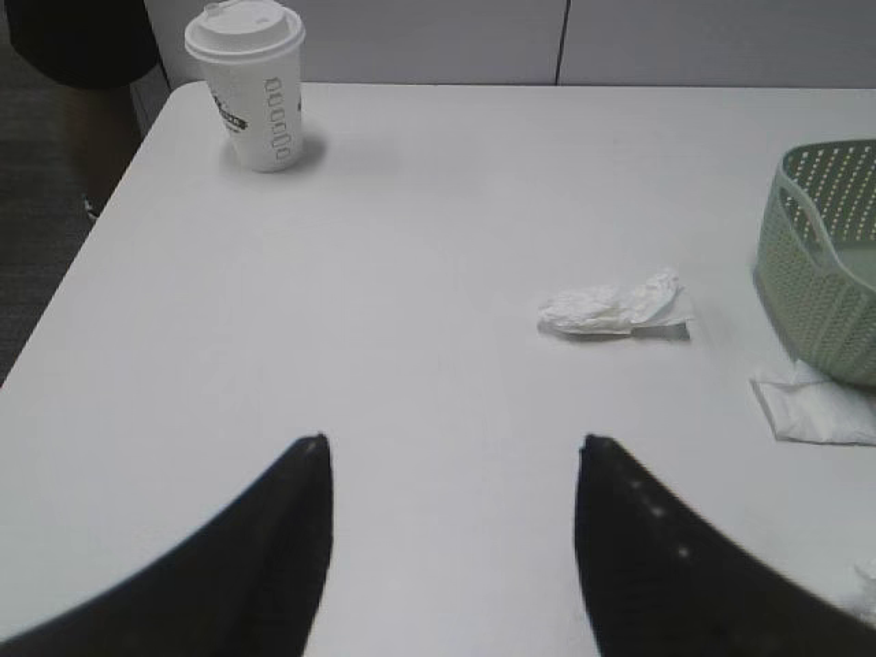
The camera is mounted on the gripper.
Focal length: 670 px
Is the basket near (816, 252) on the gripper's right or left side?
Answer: My answer: right.
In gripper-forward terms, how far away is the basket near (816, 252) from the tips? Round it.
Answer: Roughly 29 cm.
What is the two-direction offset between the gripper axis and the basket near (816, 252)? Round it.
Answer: Shift 22 cm right and 4 cm down.
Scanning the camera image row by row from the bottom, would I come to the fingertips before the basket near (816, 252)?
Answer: Yes.
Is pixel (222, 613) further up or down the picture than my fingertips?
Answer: Pixel (222, 613) is further down in the picture.
